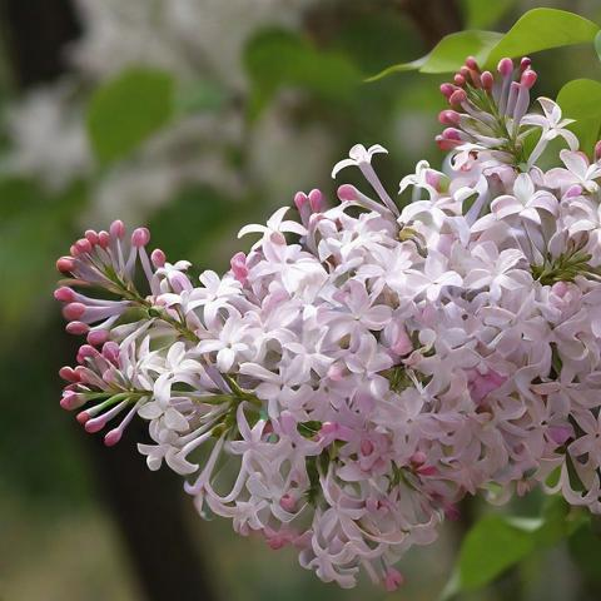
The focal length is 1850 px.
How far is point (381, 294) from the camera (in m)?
0.366
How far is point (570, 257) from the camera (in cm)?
36.7
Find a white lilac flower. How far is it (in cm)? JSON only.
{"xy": [421, 339], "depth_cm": 35.9}
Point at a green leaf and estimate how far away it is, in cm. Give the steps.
Pixel: (503, 45)
Edges: (368, 80), (594, 23)
Span in pixels = sqrt((594 - 368)^2 + (80 - 23)^2) = 233 px
True span ≈ 5.2 cm
Distance from the camera = focal length * true span / span in pixels = 1850 * 5.2 / 233 = 41.3 cm
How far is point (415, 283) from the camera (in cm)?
36.0
